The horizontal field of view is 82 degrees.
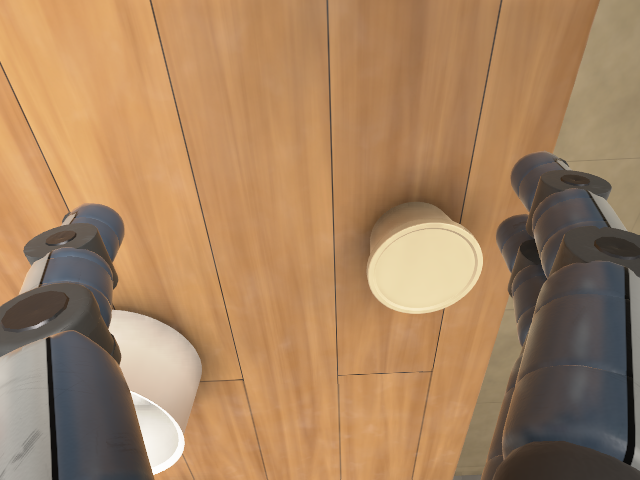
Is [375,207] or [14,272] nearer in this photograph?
[375,207]

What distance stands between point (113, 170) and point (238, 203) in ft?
0.38

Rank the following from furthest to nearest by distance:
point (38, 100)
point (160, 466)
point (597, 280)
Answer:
point (160, 466) → point (38, 100) → point (597, 280)

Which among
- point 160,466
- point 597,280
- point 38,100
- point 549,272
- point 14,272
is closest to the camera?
point 597,280

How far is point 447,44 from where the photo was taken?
0.949 ft

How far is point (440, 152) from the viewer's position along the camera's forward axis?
1.104 feet

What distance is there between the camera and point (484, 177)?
0.35 m

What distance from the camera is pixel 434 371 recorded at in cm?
50.4

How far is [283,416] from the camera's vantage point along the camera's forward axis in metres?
0.55

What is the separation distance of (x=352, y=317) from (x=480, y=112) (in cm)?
26.1

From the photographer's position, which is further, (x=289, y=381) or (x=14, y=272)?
(x=289, y=381)

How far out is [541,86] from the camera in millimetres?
307

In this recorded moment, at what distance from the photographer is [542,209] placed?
93 mm

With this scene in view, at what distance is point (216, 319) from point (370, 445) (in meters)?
0.35

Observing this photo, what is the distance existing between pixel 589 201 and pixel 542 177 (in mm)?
16

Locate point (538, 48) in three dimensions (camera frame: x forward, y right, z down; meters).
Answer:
(0.292, 0.174, -0.152)

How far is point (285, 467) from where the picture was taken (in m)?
0.64

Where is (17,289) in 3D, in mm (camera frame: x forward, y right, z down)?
(413, -341, 56)

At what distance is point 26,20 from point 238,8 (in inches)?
6.28

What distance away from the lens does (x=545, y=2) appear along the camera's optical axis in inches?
10.84

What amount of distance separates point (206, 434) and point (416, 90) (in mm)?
569

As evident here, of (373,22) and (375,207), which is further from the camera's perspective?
(375,207)

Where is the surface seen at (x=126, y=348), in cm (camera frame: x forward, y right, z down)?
(39.0, -20.5, 11.5)
